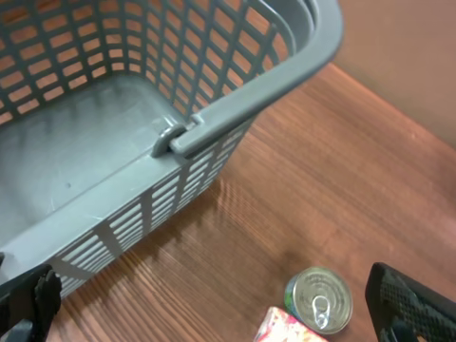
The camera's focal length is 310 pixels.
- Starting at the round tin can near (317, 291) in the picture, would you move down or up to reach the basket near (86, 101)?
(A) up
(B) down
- (A) up
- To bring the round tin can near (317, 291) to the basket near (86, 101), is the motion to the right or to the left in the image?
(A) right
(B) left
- (B) left
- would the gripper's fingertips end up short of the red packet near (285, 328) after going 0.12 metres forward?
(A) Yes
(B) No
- (A) Yes
